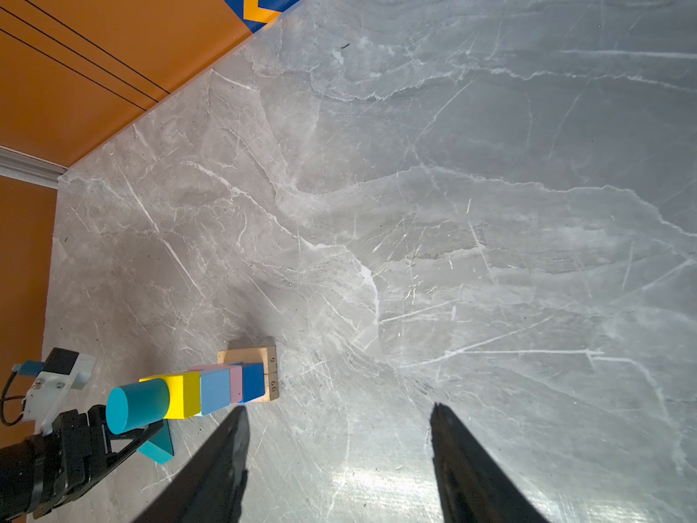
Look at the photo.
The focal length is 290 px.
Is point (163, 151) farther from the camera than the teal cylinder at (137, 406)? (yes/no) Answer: Yes
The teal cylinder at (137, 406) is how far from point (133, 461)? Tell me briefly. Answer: The distance is about 297 millimetres.
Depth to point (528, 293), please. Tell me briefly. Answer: Point (528, 293) sits about 221 millimetres away.
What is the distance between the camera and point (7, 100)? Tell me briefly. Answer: Approximately 481 millimetres.
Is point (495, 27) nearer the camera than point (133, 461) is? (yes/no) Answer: Yes
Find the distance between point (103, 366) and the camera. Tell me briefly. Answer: The camera is 472 millimetres from point (103, 366).
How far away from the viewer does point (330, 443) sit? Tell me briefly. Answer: Its depth is about 279 millimetres.
